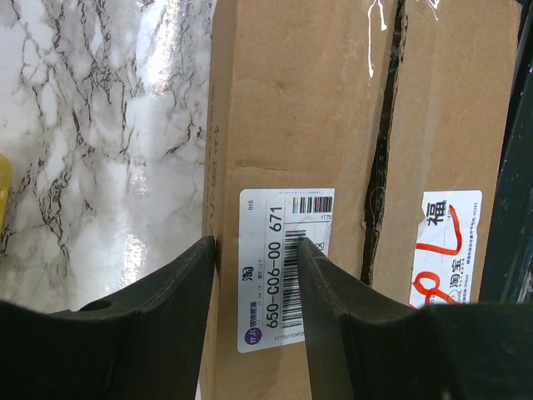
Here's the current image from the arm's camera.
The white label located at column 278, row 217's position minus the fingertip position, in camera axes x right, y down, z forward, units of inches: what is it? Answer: (0.4, -0.5, -0.5)
